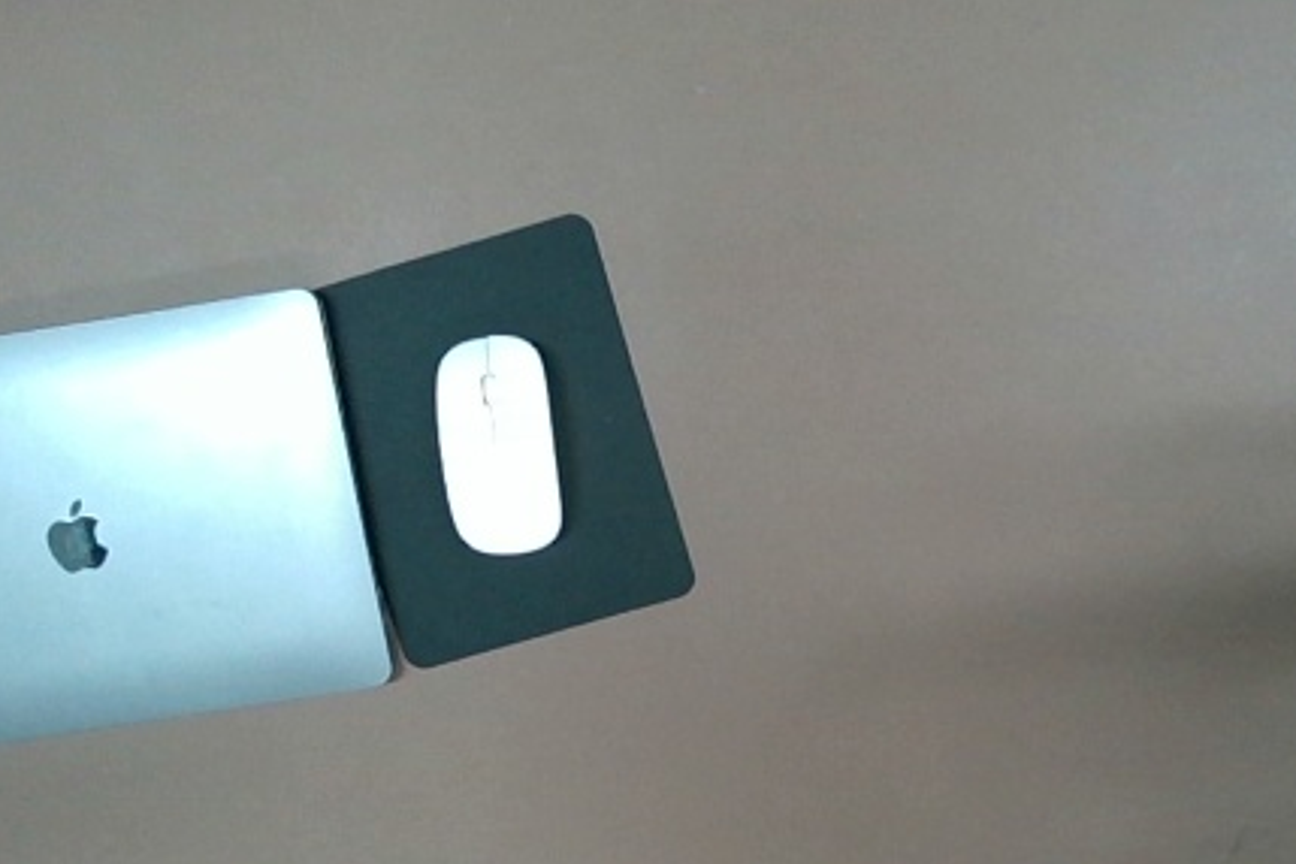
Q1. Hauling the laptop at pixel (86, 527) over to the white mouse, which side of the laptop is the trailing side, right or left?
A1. left

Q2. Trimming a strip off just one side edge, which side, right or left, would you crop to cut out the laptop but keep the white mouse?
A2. left

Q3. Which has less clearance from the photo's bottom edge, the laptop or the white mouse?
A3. the laptop

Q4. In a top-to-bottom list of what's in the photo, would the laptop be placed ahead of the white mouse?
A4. no

